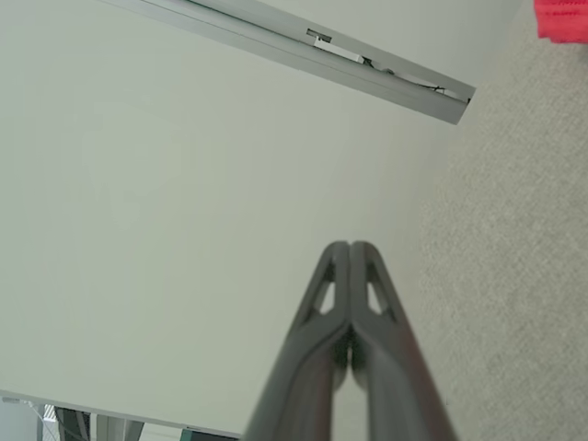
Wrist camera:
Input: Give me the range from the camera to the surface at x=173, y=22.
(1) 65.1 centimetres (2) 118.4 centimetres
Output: (1) 65.1 centimetres
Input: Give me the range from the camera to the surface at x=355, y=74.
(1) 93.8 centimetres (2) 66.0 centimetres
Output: (2) 66.0 centimetres
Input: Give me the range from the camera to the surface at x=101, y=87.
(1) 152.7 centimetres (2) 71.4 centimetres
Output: (2) 71.4 centimetres
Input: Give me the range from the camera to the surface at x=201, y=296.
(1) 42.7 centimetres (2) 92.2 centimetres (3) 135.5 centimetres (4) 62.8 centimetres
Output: (2) 92.2 centimetres
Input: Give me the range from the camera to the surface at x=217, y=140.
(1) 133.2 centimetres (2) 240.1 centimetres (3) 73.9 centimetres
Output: (3) 73.9 centimetres
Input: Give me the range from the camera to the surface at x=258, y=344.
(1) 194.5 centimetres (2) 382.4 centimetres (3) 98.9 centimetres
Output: (3) 98.9 centimetres
